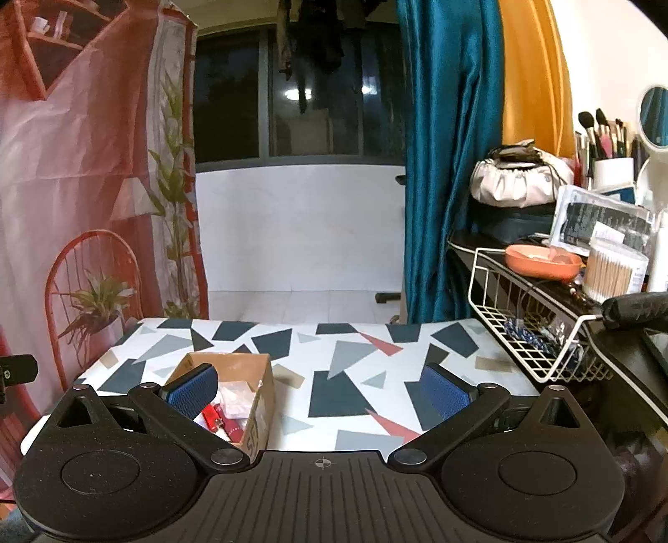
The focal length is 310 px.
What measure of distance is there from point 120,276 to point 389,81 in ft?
7.746

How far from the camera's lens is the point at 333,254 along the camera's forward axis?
241.1cm

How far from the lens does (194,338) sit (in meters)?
0.765

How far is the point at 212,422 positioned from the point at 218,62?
8.896 ft

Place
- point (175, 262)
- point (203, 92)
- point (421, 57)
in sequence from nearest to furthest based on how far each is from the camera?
point (421, 57)
point (175, 262)
point (203, 92)

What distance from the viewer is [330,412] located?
52.2 centimetres

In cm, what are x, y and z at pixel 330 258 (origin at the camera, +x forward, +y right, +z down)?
(242.3, 5.8, -27.9)

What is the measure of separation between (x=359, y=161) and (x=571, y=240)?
6.437ft

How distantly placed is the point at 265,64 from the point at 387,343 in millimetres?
2369

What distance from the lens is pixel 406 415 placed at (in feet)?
1.656

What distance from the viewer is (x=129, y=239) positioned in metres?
0.797

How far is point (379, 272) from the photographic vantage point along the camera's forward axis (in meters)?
2.437

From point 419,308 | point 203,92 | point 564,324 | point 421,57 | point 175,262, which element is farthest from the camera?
point 203,92

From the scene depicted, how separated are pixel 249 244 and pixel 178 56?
1.634m

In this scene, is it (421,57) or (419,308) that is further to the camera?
(419,308)

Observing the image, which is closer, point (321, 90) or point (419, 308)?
point (419, 308)

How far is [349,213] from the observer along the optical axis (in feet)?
7.558

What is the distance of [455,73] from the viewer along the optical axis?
0.544 m

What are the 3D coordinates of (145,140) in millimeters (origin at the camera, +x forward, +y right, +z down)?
(811, -579, -502)

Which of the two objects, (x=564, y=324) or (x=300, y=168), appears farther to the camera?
(x=300, y=168)

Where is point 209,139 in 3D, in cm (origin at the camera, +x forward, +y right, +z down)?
(222.0, -92.3, -126.1)

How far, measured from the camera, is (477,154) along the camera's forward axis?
695mm

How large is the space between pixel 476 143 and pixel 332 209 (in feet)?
5.478
